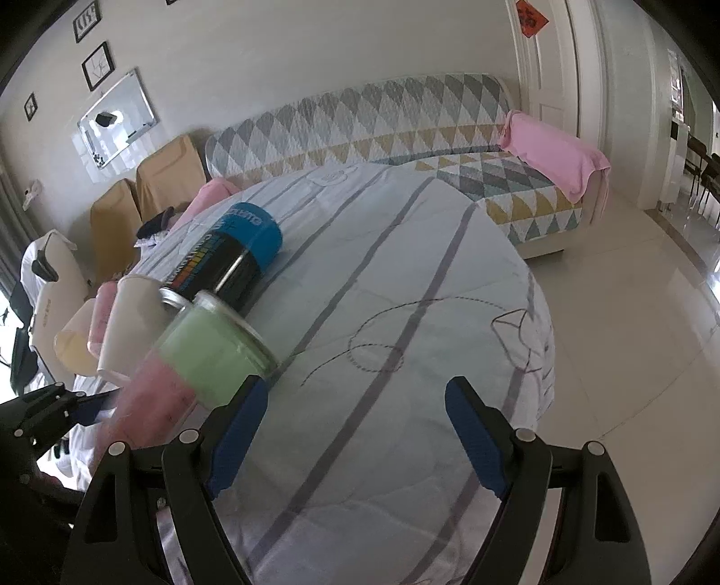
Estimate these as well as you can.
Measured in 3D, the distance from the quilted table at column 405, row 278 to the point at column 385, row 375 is 7.6 centimetres.
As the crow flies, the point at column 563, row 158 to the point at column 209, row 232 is 120.8 centimetres.
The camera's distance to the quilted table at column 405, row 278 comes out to 19.4 centimetres.
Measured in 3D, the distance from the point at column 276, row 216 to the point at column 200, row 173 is 126.8 centimetres.
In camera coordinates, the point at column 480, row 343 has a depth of 14.7 centimetres.
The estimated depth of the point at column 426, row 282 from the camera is 18.6 centimetres.
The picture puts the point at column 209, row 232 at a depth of 20.3 centimetres.
